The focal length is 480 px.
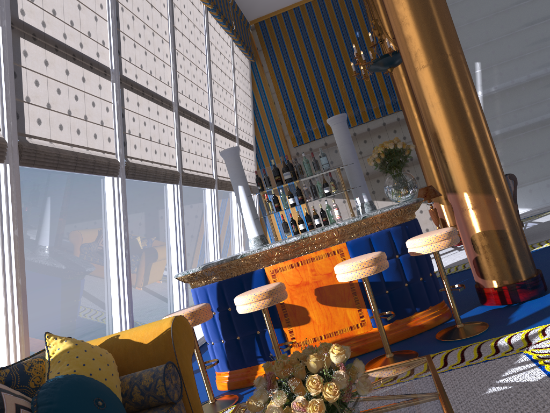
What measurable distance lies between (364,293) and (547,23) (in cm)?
852

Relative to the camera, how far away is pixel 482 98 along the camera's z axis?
9757 millimetres

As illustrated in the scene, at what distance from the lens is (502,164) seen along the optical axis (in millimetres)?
9699

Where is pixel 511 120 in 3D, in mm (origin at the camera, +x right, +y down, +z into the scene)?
(4591, -1852, 9665)

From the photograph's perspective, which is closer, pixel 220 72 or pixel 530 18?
pixel 220 72

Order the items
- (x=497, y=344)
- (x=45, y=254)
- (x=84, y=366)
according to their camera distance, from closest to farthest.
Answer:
(x=84, y=366) < (x=497, y=344) < (x=45, y=254)

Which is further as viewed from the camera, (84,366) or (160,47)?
(160,47)

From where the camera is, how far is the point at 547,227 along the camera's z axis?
7.25m

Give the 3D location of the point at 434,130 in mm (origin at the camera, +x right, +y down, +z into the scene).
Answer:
(1278, -696, 4089)

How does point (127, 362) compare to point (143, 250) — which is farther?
point (143, 250)

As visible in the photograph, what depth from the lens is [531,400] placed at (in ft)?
7.44

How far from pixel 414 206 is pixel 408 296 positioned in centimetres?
76

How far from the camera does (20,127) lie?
3.46m

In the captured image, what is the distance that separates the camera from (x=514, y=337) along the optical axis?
3149mm

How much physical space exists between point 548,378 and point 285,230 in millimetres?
3073

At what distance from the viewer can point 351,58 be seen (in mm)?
10217

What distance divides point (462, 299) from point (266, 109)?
23.5 ft

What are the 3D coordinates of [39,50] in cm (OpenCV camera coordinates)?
(-191, -125, 371)

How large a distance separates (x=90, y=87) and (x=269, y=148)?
6.46m

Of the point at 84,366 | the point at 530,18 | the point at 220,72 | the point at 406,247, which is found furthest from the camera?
the point at 530,18

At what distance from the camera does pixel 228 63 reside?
29.6 feet

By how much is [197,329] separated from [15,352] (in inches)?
312

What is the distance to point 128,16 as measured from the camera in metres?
5.17
